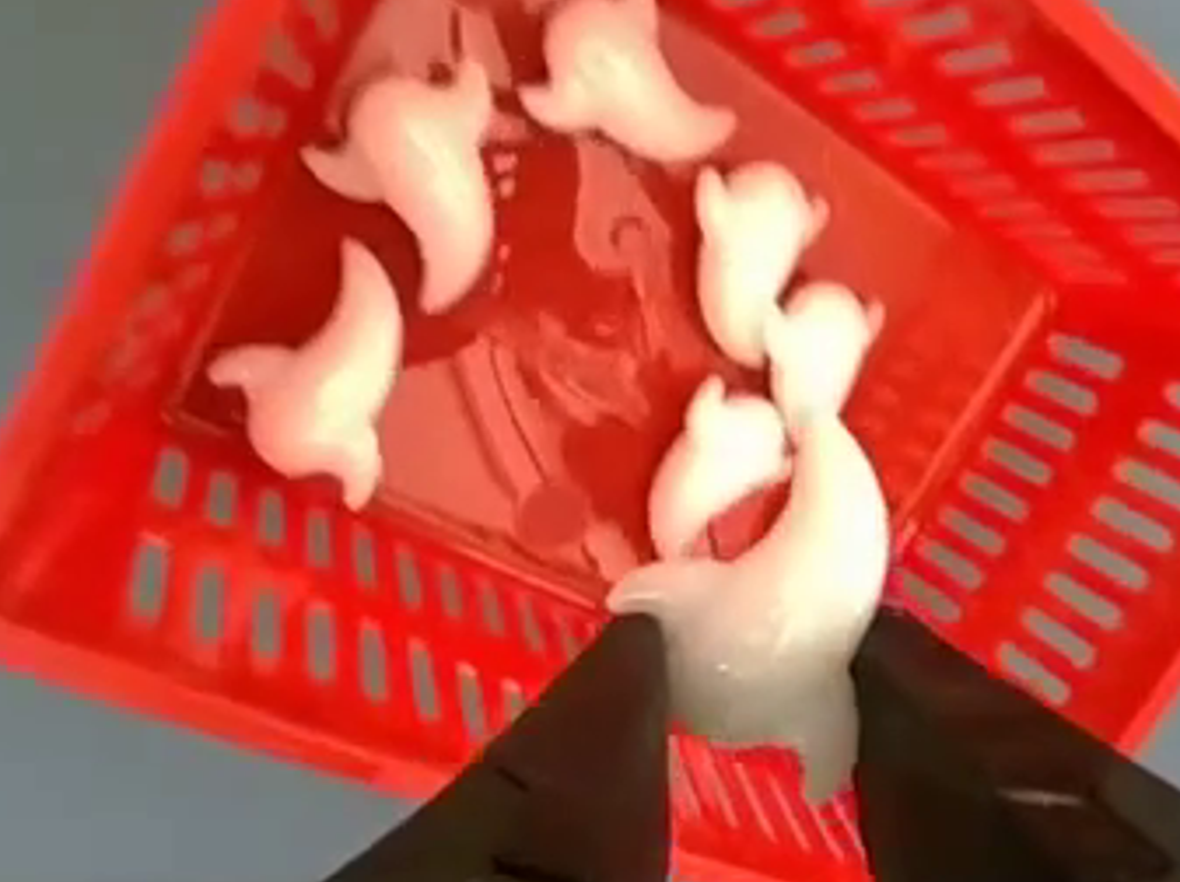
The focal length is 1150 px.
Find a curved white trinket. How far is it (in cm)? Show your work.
Position in the image: (313, 386)
Edge pixels: (260, 457), (402, 331)
Size in the image = sqrt((402 - 260)^2 + (457 - 331)^2) = 190 px
Physical size: about 2.5 cm
Depth = focal length * physical size / size in the image = 1150 * 2.5 / 190 = 15.1 cm
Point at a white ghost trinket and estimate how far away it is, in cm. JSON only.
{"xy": [726, 460], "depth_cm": 17.8}
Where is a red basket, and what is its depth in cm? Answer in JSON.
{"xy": [1129, 372], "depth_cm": 18.6}
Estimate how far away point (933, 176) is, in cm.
17.8
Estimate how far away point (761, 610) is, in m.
0.107
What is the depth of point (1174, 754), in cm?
25.8
